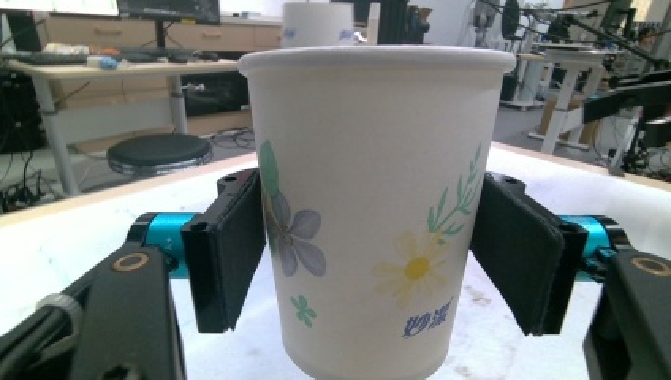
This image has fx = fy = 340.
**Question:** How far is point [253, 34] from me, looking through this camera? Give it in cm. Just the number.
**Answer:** 262.6

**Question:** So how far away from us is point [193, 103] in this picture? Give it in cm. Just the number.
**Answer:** 250.0

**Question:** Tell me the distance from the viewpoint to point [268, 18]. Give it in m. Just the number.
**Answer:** 2.754

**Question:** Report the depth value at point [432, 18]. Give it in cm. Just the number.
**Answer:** 419.6

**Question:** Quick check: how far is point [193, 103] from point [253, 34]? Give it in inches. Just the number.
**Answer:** 28.0

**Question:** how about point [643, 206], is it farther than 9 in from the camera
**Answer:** Yes.

